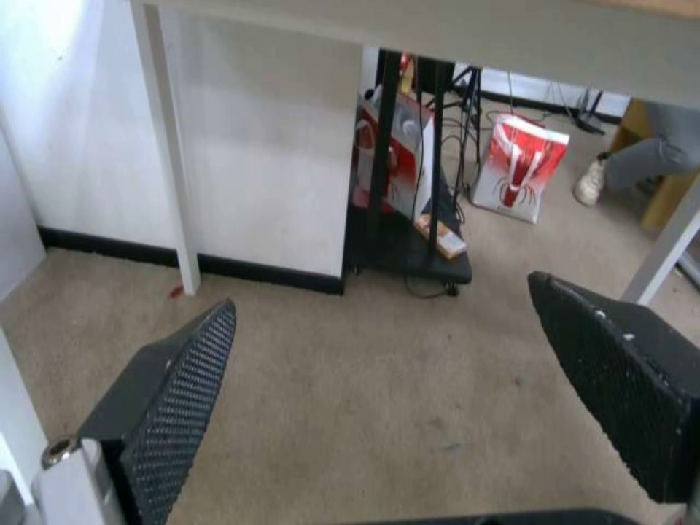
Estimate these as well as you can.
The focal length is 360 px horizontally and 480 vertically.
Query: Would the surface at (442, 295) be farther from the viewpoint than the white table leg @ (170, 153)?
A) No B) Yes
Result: B
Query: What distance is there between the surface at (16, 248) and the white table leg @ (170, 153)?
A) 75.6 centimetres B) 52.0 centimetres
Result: B
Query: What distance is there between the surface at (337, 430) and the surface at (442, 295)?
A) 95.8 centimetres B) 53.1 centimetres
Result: B
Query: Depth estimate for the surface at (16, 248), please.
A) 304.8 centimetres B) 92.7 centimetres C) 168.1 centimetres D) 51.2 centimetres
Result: B
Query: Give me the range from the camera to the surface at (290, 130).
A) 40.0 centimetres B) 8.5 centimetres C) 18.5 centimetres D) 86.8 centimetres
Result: D
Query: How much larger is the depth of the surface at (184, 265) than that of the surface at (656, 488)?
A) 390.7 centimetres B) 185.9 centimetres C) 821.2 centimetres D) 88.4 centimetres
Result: D
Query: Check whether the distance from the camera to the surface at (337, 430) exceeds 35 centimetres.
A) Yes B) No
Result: A
